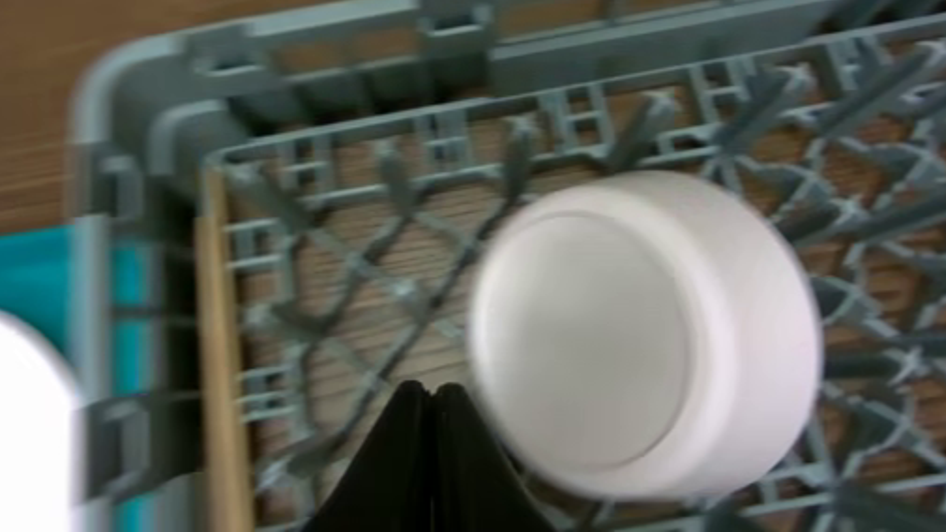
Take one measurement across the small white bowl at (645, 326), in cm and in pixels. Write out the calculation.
Physical span ≈ 11.4 cm
Opposite edges: (469, 336), (819, 336)
Span in pixels = 819 − 469 = 350 px
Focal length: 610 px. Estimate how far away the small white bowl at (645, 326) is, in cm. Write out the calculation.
Distance = focal length × physical span ÷ span in pixels = 610 × 11.4 ÷ 350 = 19.9 cm
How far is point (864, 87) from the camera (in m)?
0.255
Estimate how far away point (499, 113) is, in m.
0.318
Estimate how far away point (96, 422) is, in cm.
19.9
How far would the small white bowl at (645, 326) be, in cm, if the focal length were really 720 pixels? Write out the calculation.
Distance = focal length × physical span ÷ span in pixels = 720 × 11.4 ÷ 350 = 23.5 cm
